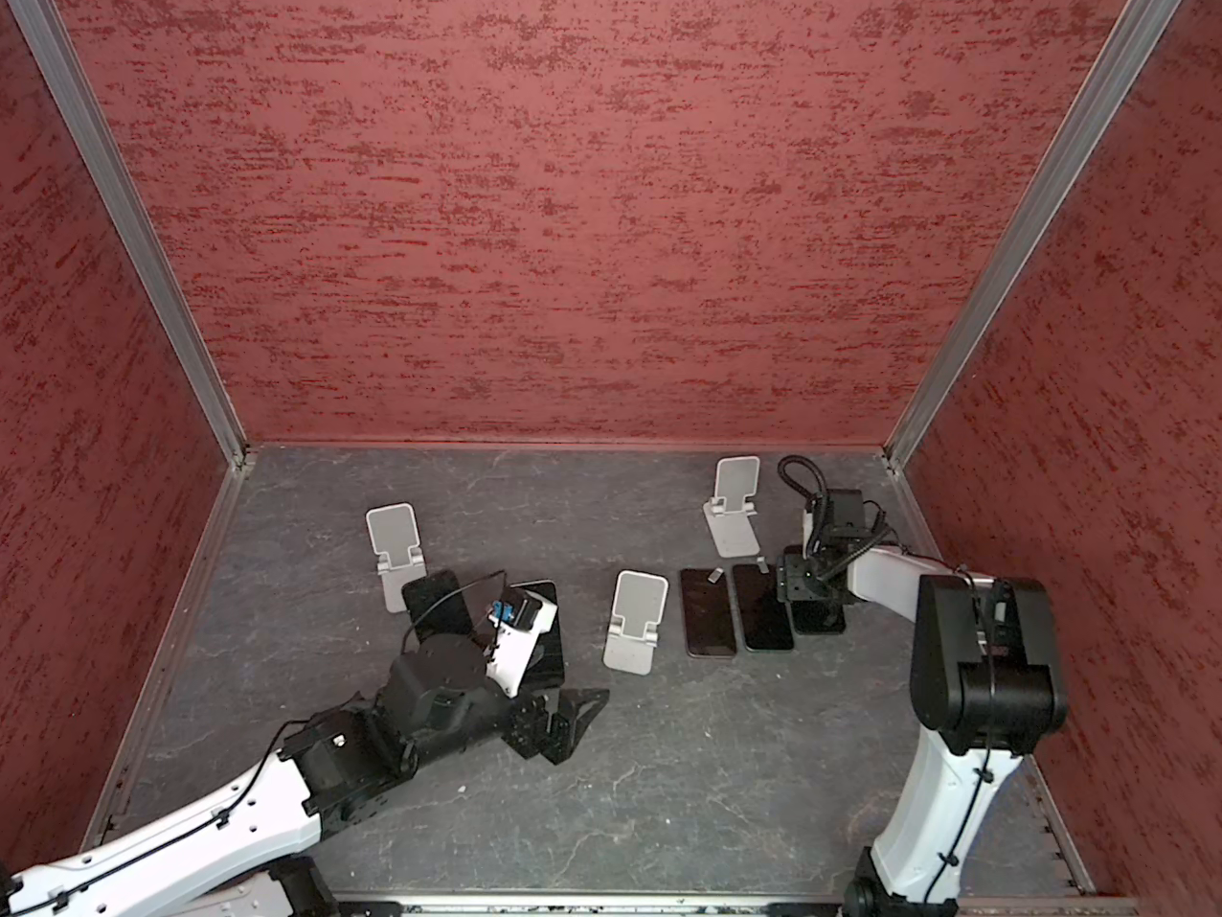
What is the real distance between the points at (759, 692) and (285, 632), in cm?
67.4
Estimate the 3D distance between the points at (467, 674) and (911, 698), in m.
0.383
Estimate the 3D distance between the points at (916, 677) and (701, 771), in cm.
35.9
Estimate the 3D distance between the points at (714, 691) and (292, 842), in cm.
61.2
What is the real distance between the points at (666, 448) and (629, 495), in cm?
14.9
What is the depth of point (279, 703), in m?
0.931
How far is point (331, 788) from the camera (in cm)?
51.4
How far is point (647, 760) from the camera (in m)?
0.889
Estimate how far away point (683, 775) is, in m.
0.878
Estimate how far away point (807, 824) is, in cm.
84.1
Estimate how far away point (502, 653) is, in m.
0.623
